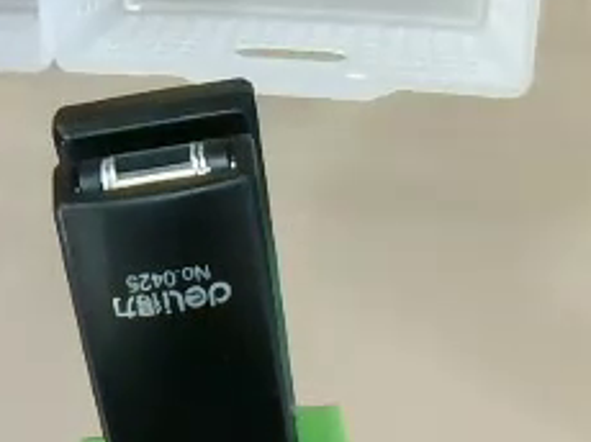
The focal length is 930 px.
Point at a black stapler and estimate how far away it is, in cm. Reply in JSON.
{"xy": [183, 384], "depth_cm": 13.1}
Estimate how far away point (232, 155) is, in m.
0.127
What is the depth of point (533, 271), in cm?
49.9
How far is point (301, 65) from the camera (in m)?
0.400
